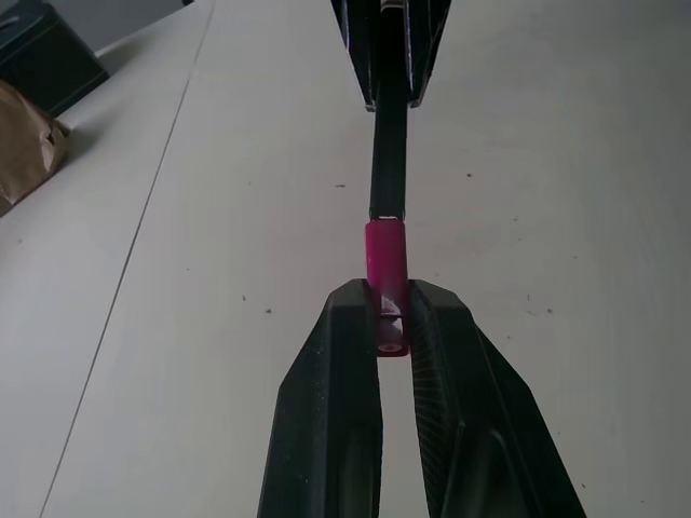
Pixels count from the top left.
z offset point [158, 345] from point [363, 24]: 9.9 centimeters.
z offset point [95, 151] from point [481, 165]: 17.5 centimeters.
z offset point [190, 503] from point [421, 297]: 6.5 centimeters.
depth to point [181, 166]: 29.3 centimeters.
